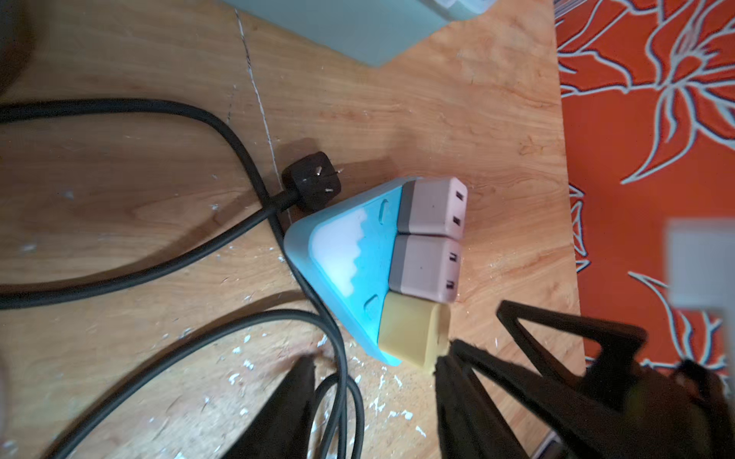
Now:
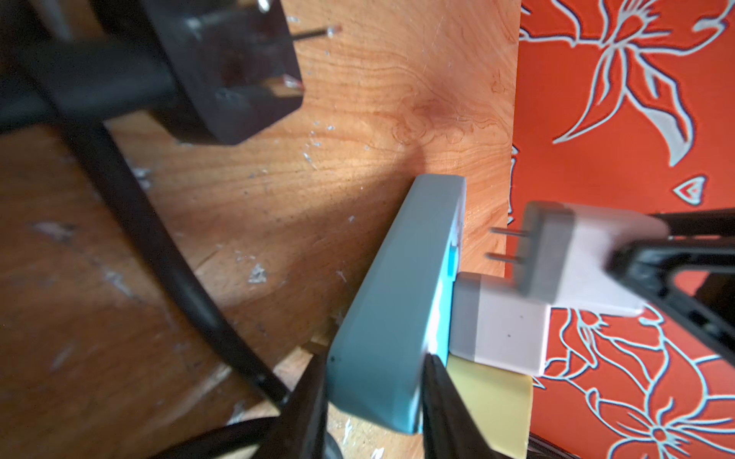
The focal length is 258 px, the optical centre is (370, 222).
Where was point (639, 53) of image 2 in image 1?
[704, 88]
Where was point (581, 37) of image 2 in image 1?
[633, 83]
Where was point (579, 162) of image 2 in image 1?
[657, 200]
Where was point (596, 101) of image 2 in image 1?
[663, 139]
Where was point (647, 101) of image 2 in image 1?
[726, 132]
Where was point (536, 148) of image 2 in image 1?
[603, 190]
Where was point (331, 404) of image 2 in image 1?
moved
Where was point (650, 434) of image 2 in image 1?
out of view
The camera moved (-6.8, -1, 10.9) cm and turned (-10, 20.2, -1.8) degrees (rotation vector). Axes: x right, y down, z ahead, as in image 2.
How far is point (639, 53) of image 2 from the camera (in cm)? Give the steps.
Match in image 1: (704, 88)
Lens distortion: small, but non-square pixels can throw off triangulation
Depth ≈ 42.0 cm
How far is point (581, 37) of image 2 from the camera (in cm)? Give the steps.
Match in image 1: (633, 83)
Lens distortion: small, but non-square pixels can throw off triangulation
Depth ≈ 45.7 cm
